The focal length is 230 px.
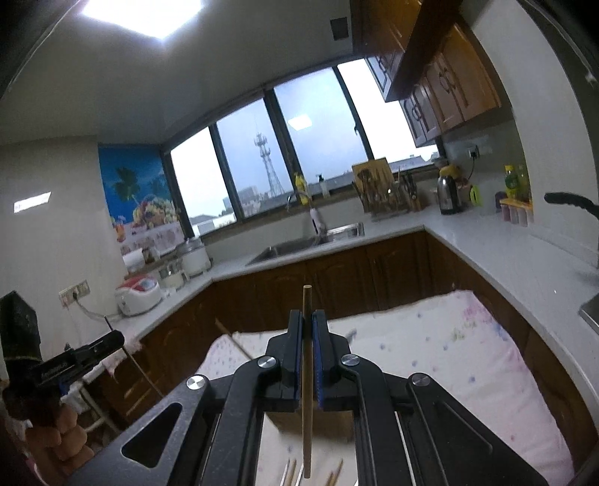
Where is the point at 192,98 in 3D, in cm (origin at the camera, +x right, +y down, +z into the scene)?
(-98.7, -139.1, 150.6)

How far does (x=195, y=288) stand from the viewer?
4.861ft

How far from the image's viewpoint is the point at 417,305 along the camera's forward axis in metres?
0.57

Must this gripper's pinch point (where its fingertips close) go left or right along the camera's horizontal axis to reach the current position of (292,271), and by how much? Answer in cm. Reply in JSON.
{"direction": "left", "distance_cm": 6.9}

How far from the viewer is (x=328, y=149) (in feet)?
6.21

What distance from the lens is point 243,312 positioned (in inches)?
63.11

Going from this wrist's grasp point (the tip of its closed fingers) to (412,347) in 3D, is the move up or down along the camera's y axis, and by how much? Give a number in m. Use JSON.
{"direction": "down", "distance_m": 0.170}

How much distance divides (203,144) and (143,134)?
2.260ft

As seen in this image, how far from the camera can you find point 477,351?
340mm

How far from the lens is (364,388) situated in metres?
0.06

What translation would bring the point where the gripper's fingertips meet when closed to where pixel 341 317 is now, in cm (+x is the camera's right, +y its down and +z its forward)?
(24.1, 36.6, 131.8)

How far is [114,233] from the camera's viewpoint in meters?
1.37

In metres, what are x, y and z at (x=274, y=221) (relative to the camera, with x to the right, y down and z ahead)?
(-0.252, -0.298, 1.985)

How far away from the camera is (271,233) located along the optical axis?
2.02m

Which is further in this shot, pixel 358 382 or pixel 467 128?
pixel 467 128

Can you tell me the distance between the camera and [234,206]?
2.21 metres

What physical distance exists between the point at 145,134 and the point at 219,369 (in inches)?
91.82

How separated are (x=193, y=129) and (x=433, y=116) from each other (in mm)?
2263

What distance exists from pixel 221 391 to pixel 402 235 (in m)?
1.33

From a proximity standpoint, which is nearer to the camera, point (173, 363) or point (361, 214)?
point (173, 363)

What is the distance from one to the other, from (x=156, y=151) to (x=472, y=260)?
2933 millimetres

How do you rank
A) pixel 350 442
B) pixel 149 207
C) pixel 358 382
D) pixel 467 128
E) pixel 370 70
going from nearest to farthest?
pixel 358 382, pixel 350 442, pixel 467 128, pixel 370 70, pixel 149 207

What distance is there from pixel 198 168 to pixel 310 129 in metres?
1.27

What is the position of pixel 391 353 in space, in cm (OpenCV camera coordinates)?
(19.5, 22.0, 45.7)

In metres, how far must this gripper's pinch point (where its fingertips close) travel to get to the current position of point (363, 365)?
0.06

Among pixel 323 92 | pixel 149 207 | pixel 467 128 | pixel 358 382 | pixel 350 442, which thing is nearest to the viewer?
pixel 358 382

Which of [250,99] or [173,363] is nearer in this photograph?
[173,363]
